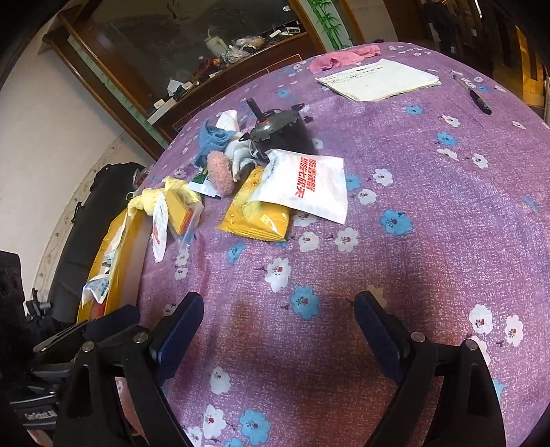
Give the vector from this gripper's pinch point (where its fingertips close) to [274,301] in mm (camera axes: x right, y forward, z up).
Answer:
(-3, 19, -9)

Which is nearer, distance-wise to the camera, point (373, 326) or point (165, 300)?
point (373, 326)

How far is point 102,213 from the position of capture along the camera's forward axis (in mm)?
878

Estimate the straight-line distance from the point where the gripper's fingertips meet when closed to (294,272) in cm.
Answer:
2.8

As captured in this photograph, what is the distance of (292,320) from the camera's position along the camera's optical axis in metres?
0.134

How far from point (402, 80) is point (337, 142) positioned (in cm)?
19.5

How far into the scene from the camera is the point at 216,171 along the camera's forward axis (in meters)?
0.216

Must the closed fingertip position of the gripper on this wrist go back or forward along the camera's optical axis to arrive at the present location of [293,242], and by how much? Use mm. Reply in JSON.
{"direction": "forward", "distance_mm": 38}

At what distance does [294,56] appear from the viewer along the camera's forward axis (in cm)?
83.9

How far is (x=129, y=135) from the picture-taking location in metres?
1.229

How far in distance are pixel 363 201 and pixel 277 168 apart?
73 mm

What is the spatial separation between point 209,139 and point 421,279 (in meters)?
0.258

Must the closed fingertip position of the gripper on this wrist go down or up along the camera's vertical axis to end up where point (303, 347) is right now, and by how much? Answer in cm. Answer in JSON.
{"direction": "down", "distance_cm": 3.2}

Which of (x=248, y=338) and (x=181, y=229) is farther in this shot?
(x=181, y=229)

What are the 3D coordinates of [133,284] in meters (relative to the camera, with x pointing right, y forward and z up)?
(-0.189, 0.230, -0.061)

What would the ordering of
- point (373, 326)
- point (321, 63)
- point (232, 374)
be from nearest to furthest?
point (373, 326)
point (232, 374)
point (321, 63)

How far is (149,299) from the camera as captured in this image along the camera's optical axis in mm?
220

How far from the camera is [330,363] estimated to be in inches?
4.24

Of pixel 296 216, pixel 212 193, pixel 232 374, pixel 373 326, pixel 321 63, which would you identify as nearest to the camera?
pixel 373 326

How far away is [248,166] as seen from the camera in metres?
0.226

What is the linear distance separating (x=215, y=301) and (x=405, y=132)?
245 millimetres

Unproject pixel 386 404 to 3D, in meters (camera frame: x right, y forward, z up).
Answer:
(0.059, 0.078, -0.091)

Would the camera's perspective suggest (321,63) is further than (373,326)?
Yes

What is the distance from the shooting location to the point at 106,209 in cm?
90.0

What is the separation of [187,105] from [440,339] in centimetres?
143.3

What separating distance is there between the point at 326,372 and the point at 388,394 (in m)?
0.041

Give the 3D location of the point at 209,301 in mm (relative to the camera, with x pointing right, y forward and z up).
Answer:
(-59, 174, -55)
